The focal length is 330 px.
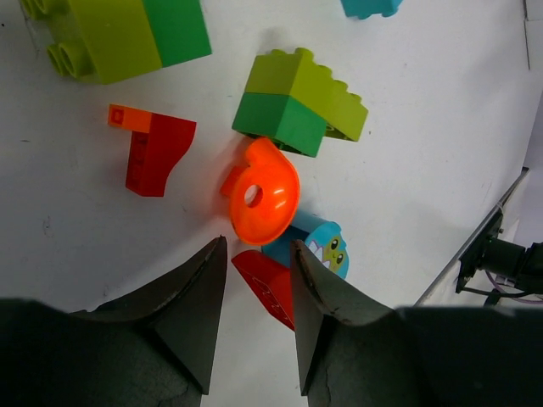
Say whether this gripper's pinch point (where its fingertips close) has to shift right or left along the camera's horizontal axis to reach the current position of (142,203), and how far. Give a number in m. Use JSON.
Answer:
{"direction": "left", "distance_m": 0.050}

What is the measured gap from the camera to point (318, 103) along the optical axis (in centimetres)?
15.7

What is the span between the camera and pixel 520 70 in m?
0.489

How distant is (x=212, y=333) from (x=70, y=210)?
2.77 inches

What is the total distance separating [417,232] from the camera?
0.382 metres

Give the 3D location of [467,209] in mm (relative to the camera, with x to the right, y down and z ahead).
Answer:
(299, 5, 501)

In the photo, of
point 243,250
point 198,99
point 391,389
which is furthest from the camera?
point 243,250

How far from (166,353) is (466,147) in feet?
1.478

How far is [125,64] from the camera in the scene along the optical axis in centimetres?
9.4

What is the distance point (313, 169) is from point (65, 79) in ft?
0.477

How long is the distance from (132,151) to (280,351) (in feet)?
0.629

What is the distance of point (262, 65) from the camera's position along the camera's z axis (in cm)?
15.7

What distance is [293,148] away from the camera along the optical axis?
6.75 inches

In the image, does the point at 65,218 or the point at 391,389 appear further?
the point at 65,218

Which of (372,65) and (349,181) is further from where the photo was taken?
(349,181)

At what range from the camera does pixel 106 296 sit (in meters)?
0.144

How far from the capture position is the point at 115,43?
0.299 ft

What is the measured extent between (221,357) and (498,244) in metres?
0.571

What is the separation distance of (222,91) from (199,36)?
4.8 cm

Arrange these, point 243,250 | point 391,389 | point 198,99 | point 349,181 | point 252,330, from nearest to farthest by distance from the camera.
point 391,389 → point 198,99 → point 243,250 → point 252,330 → point 349,181

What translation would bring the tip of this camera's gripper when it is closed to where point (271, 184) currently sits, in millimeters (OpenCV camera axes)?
(6, -28, 11)

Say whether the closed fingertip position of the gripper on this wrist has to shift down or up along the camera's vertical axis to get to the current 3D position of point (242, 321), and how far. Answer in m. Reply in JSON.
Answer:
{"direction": "down", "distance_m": 0.057}

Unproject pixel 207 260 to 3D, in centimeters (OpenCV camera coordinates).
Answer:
(-2.1, 1.9, 11.2)

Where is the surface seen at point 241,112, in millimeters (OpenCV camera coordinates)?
(-14, -45, 161)

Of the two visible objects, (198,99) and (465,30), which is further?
(465,30)

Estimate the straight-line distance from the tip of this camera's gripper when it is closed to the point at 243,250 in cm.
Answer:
4.7

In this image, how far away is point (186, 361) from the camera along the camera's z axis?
84 mm
